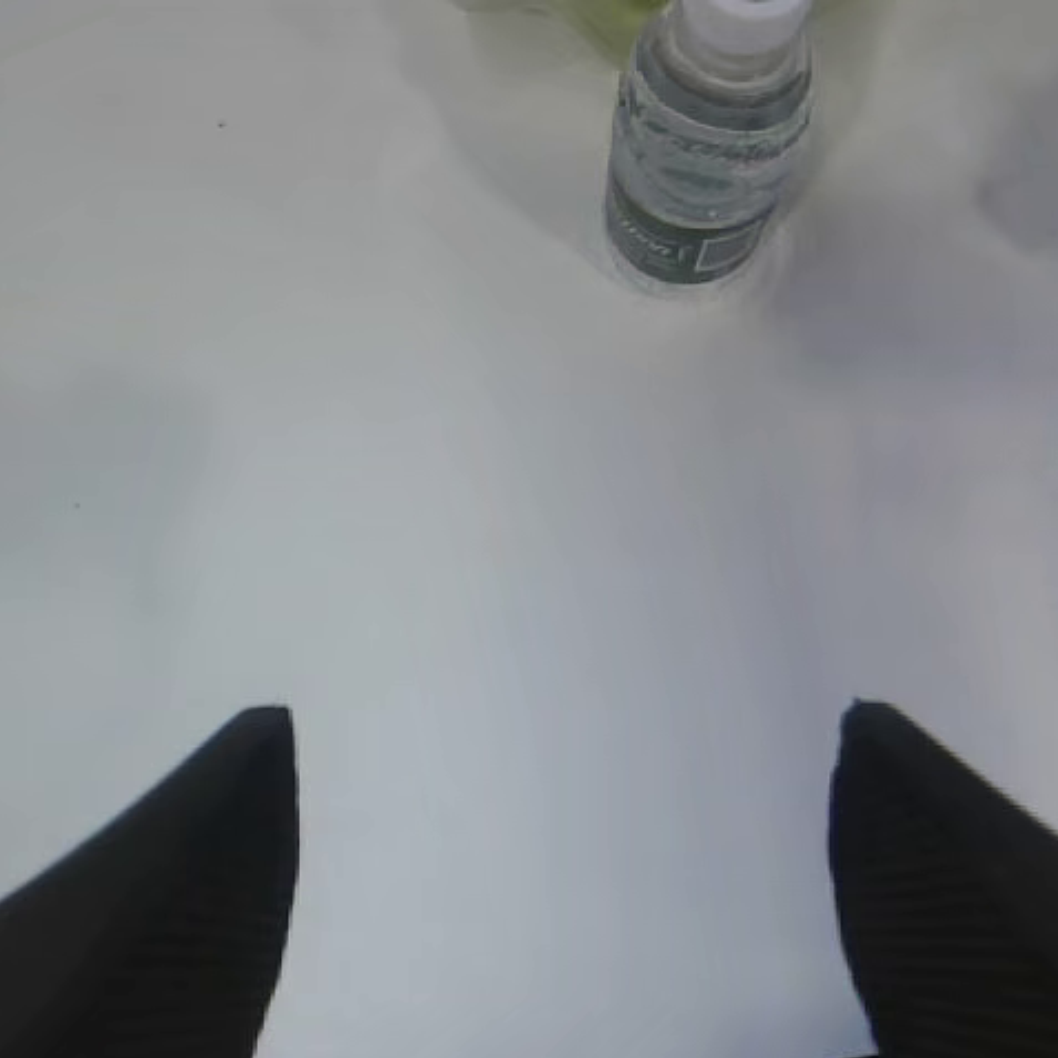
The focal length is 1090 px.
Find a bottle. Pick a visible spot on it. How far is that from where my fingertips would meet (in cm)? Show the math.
Where the fingertips would meet: at (564, 785), depth ≈ 12.0 cm
Bottle: at (715, 87), depth ≈ 29.2 cm
Forward = object depth - fingertip depth = 29.2 - 12.0 = 17.2 cm
Right of the fingertips ≈ 4.3 cm
Down from the fingertips ≈ -14.1 cm
Straight-line distance = √(forward² + right² + down²) = √(17.2² + 4.3² + (-14.1)²) = 22.7 cm
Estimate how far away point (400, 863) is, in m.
0.404
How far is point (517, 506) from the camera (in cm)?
42.2
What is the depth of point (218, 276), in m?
0.439
